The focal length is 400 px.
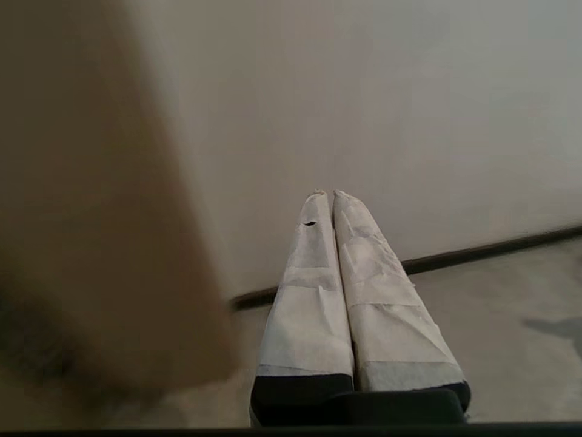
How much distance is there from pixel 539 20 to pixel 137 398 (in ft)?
2.892

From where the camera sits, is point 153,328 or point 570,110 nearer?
point 153,328

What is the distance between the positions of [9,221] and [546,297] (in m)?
0.963

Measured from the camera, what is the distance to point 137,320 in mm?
564

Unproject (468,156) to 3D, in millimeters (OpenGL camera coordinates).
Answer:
(306, 106, -677)

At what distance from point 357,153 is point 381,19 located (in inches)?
7.93

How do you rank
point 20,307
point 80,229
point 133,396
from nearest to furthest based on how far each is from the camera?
point 80,229 < point 20,307 < point 133,396

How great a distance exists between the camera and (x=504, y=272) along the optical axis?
0.895 m

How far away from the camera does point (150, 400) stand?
2.384ft

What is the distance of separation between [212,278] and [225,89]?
0.248 metres

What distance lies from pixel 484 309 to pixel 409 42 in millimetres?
591

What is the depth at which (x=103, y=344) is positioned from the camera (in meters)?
0.599

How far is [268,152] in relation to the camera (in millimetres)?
591

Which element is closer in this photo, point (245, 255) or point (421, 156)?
point (421, 156)

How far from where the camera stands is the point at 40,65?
0.295m

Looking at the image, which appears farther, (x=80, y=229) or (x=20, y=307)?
(x=20, y=307)

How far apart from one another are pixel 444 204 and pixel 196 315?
0.500 metres

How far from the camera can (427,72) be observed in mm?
543

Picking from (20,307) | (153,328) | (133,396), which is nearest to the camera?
(20,307)

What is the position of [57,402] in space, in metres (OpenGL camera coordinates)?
(-0.338, -0.267, -0.570)

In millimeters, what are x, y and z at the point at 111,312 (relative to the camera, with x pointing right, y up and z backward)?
(-244, -128, -538)

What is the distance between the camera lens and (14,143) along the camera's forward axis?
33.6 centimetres

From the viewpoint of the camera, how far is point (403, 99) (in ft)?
1.858
